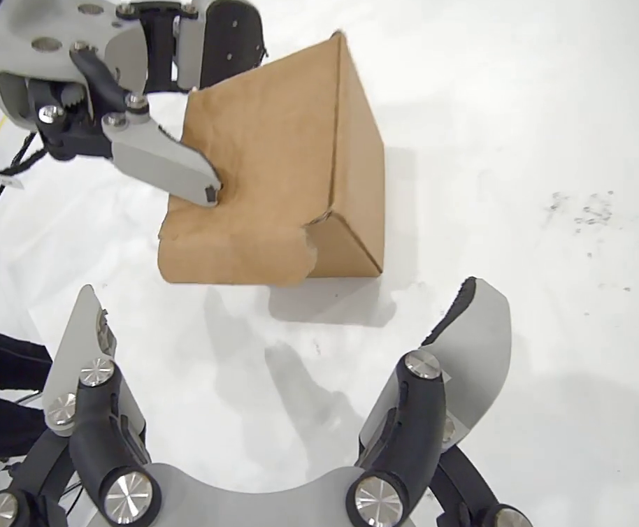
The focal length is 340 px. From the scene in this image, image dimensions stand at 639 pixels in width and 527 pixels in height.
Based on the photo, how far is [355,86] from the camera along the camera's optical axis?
142 mm

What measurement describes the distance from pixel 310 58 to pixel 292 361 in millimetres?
147

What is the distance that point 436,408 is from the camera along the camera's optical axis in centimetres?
7.5

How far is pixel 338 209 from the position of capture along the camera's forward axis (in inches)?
4.54

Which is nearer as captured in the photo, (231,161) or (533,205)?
(231,161)

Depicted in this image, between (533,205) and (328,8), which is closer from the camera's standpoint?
(533,205)

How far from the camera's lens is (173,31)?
169 mm

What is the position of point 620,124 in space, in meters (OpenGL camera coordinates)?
(0.136, 0.062, -0.166)

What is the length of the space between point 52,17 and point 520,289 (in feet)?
0.78

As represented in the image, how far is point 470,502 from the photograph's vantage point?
0.07 m

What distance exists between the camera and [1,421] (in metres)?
0.56

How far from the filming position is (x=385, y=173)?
201 mm

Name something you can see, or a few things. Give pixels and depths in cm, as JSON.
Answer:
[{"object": "carton", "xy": [274, 177], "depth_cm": 12.6}]

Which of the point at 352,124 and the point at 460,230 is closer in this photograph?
the point at 352,124

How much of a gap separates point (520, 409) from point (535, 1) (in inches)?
8.59

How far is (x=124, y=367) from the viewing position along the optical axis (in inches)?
9.05

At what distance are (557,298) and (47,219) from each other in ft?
1.46

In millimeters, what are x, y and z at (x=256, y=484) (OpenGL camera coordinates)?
(-35, -120, -172)
